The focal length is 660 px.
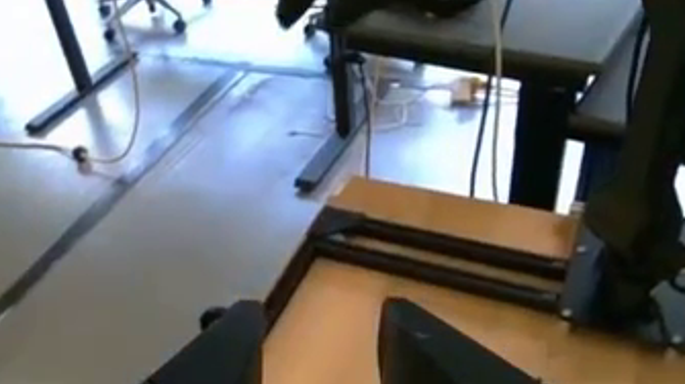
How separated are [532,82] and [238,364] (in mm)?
970

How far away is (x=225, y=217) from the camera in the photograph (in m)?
2.411

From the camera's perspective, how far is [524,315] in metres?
0.784

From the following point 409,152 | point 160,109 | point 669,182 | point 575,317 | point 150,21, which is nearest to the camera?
point 669,182

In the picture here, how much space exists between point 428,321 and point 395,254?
0.770 metres

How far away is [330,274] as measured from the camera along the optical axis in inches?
33.68

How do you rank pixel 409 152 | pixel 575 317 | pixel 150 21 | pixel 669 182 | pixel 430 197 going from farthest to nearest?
pixel 150 21 → pixel 409 152 → pixel 430 197 → pixel 575 317 → pixel 669 182

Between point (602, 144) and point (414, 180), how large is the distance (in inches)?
62.42

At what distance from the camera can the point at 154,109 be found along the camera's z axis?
3119 millimetres

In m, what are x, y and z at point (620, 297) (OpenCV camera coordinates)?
(0.292, 0.113, 0.737)

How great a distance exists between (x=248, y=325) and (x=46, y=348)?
6.878 ft

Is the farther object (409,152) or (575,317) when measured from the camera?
(409,152)

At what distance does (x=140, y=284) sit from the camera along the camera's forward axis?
215.3 centimetres

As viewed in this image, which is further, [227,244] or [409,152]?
[409,152]

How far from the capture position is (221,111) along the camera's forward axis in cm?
303.3

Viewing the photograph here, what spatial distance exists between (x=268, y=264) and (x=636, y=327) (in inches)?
61.39

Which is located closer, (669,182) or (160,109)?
(669,182)

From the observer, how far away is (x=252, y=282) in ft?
6.963

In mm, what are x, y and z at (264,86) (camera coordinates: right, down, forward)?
(-379, -499, 3155)

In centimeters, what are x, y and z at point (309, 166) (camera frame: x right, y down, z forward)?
(-13.5, -9.7, 257.3)

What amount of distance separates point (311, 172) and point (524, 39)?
1580 mm

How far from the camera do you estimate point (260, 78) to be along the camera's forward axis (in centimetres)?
323.3

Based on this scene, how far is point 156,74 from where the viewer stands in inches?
133.92
